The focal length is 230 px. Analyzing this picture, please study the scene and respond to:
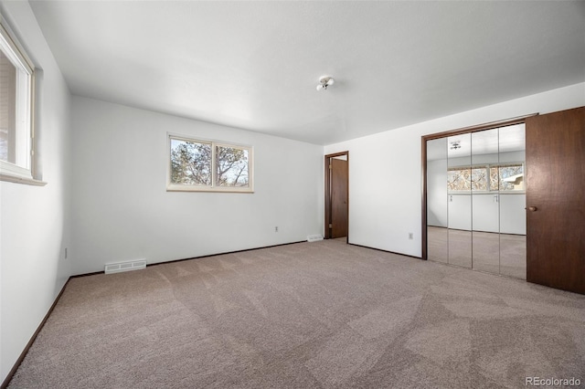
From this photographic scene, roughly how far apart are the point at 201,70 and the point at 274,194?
2907 millimetres

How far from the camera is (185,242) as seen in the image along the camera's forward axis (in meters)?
3.77

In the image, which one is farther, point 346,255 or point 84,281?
point 346,255

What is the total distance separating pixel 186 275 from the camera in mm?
3053

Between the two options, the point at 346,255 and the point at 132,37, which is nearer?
the point at 132,37

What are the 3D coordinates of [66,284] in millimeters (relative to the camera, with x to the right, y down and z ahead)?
(-2690, 1071, 2682)

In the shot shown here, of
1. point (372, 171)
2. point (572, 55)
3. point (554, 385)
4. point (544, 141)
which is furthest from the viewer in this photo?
point (372, 171)

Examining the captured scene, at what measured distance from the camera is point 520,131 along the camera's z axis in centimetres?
306

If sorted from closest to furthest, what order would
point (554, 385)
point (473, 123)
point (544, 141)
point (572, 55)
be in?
point (554, 385) < point (572, 55) < point (544, 141) < point (473, 123)

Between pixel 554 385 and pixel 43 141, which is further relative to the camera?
pixel 43 141

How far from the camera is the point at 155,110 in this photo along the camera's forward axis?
353 cm

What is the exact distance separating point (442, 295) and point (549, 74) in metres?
2.63

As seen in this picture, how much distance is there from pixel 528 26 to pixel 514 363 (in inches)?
95.3

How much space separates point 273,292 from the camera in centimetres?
249

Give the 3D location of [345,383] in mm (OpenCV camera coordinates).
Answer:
(296, 1050, 1249)

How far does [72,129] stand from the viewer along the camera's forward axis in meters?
2.98

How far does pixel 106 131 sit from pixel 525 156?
225 inches

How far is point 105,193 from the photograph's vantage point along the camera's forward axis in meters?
3.16

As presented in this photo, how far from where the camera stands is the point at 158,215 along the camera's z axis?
3547 mm

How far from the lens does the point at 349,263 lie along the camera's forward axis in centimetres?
361

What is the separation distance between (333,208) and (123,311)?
4.60 meters

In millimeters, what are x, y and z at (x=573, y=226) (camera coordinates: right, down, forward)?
(3123, 350, 2506)

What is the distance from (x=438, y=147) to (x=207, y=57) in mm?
3680
